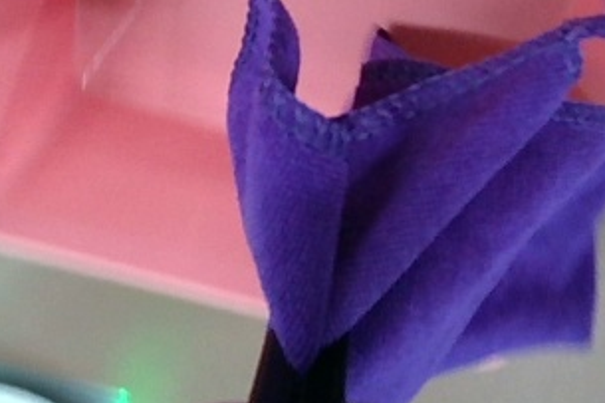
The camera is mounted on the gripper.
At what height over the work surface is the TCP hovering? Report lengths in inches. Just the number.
8.4

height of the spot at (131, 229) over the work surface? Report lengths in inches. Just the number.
3.1

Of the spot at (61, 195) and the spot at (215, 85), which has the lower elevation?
spot at (215, 85)

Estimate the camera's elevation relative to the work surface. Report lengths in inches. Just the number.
12.3

